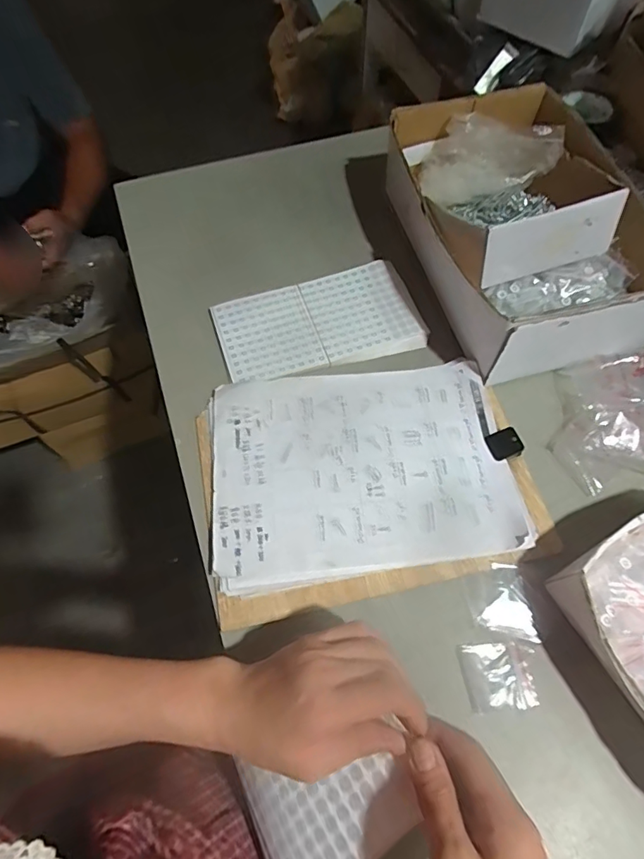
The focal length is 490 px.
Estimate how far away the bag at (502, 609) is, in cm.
43.2
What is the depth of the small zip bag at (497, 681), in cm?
41.1
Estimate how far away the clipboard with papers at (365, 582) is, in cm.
48.4
